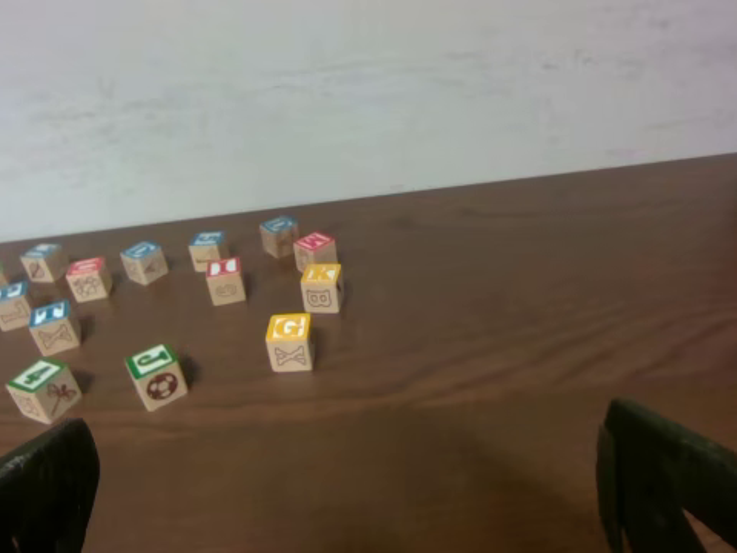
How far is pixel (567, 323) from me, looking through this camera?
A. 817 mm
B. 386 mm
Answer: B.
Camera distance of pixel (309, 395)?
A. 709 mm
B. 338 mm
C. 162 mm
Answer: B.
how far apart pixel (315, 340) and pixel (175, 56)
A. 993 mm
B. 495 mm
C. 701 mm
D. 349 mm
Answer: D.
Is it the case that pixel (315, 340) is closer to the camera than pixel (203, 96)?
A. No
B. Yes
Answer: B.
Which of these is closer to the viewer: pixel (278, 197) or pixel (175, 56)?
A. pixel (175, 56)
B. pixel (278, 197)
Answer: A.
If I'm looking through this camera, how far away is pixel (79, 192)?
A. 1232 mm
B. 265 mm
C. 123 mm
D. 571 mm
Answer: D.
